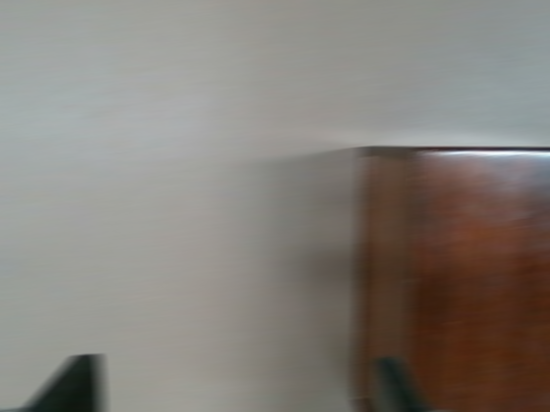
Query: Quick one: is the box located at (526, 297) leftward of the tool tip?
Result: no
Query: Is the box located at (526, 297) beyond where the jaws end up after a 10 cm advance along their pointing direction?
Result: yes
